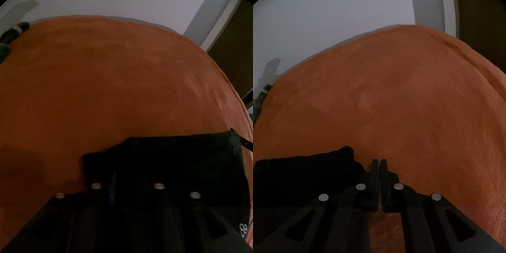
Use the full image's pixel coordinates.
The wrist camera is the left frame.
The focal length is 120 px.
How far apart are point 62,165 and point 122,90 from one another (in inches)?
5.92

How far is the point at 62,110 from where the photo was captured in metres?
0.159

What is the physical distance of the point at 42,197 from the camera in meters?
0.102

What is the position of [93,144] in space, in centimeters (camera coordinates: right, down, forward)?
(-4.3, 2.3, 15.0)

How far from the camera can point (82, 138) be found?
5.91 inches

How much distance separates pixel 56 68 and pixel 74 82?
0.210 ft

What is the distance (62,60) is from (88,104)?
13.9 centimetres

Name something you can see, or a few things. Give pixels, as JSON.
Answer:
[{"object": "black folded garment", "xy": [167, 156]}, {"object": "orange bedspread", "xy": [109, 87]}, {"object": "wooden door", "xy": [245, 48]}]

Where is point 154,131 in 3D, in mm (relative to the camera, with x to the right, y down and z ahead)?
(43, 8, 178)

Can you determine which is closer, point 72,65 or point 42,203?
point 42,203

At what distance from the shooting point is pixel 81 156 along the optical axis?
0.140 m

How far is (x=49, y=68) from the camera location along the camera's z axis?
18.9cm

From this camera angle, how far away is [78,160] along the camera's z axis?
5.40 inches

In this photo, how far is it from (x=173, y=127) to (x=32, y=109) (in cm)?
23.3

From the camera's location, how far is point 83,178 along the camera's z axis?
129 millimetres

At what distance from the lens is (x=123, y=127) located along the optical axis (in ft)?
0.559

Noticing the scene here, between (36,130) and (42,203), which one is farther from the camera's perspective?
(36,130)
